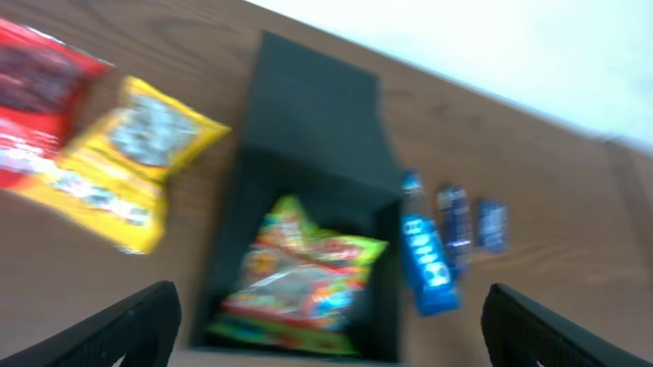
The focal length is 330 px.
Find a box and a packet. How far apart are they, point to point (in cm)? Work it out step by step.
Box: pixel (313, 153), depth ≈ 36.0 cm
Packet: pixel (100, 182), depth ≈ 30.4 cm
Gap across the image ≈ 19.8 cm
Depth gap = 36.0 − 30.4 = 5.6 cm
Straight-line distance = √(gap across the image² + depth gap²) = √(19.8² + 5.6²) = 20.6 cm
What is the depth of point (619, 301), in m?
0.602
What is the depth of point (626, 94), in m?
0.677
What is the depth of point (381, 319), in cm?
36.1
